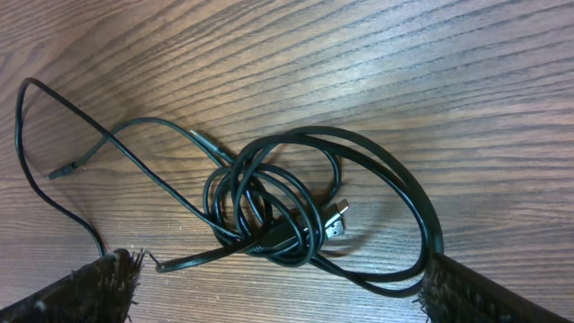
Calculate the distance from the point at [387, 279] to the point at [357, 289]. I need it in cm.
Answer:
2.6
what depth is the point at [180, 140] at
I need it in cm.
Answer:
23.9
How far is the point at [163, 246] from me, looking through this camera in cm?
Answer:
26.6
How far back from the lens is the point at [357, 289] in cm?
Answer:
21.3
Can you tell how far the point at [93, 283] is from the camera in cm?
Answer:
7.5
Need depth of the point at [387, 279] from the camera. I need it in cm.
Answer:
19.9
As seen in the photo, which lies farther from the camera: the point at [465, 272] or the point at [517, 225]?
Answer:
point at [517, 225]
